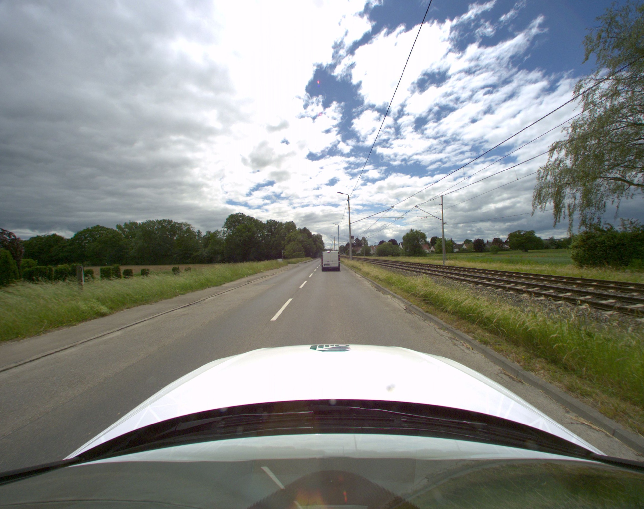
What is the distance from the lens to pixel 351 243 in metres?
29.7

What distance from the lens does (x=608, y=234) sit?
1759 cm

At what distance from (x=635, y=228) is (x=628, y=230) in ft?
1.17

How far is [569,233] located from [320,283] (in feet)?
67.2

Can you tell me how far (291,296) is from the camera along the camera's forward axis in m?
9.10

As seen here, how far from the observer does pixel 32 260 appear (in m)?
16.4

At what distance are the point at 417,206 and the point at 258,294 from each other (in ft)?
83.1

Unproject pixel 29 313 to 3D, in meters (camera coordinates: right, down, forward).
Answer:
(-7.48, 1.49, 6.06)

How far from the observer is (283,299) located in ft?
28.3

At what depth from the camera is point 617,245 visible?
16985 millimetres

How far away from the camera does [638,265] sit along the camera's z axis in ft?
50.8

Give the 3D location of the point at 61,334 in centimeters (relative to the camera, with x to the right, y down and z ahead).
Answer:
(-607, 185, 552)

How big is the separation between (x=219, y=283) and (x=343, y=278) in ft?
25.4

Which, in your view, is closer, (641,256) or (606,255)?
(641,256)

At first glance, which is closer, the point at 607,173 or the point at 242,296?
the point at 242,296

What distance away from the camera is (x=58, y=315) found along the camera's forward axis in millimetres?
6236

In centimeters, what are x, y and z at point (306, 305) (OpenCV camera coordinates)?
(-63, 161, 752)

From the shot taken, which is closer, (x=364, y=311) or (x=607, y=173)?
(x=364, y=311)

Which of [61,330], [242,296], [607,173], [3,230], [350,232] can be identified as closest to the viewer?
[61,330]

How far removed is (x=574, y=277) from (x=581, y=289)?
354 cm

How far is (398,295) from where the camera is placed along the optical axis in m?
8.58

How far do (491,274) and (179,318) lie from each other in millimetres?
17352

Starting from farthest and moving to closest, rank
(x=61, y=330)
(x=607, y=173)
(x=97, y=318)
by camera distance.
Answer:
(x=607, y=173), (x=97, y=318), (x=61, y=330)
